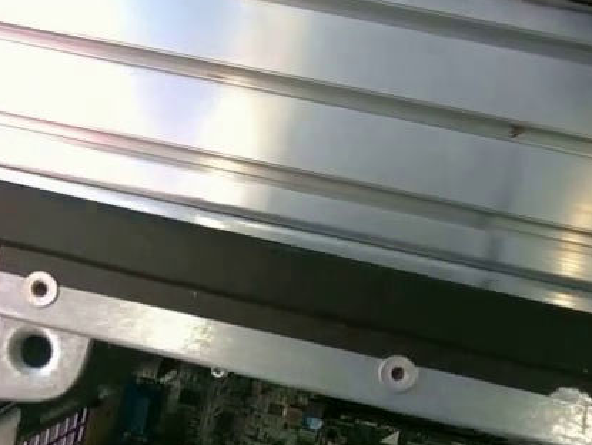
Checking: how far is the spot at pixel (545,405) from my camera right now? 0.072 m.
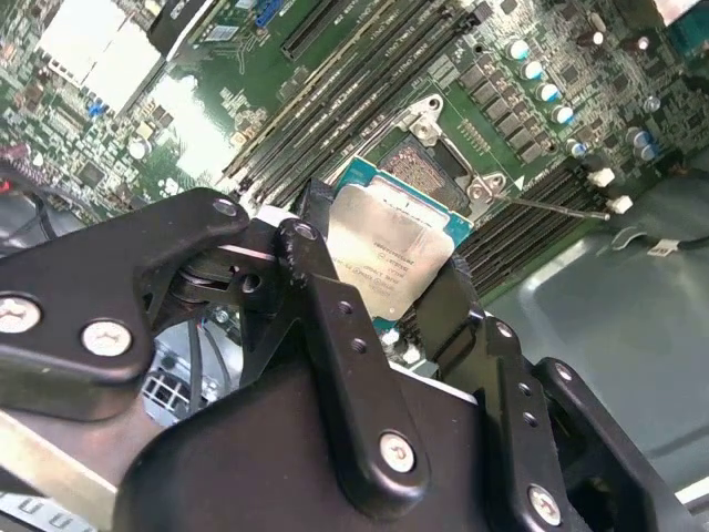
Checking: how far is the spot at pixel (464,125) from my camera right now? 0.230 m.
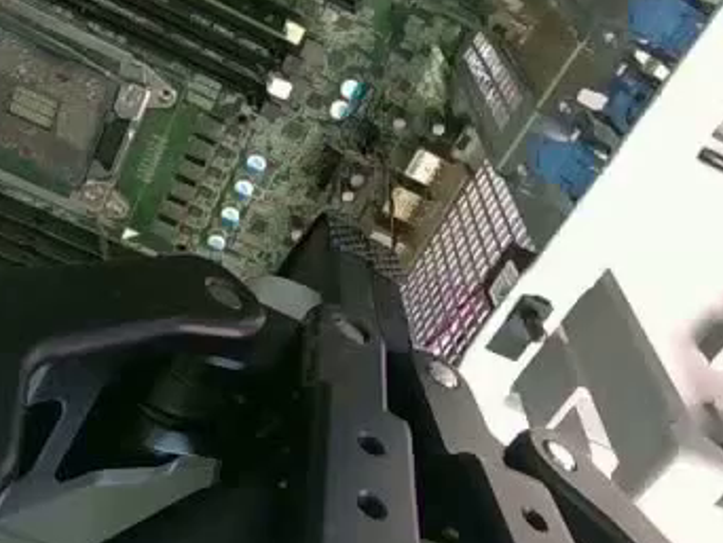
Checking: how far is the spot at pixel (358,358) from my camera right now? 0.118 m.
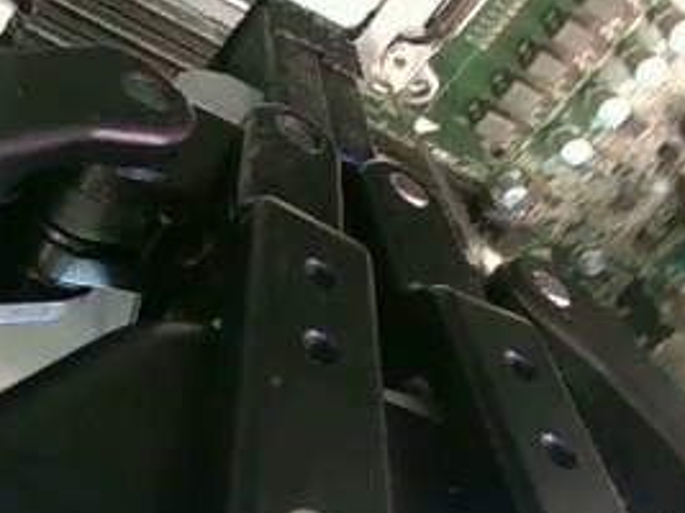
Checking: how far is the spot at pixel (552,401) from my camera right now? 0.099 m.
